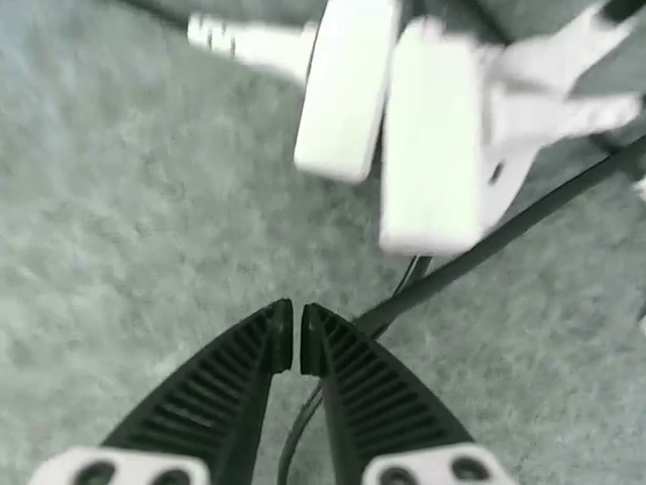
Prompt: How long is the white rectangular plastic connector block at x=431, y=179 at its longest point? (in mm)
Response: 51 millimeters

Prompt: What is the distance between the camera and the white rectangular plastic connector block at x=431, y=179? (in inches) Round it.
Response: 4 inches

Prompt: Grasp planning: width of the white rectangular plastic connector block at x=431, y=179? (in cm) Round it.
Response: 2 centimeters

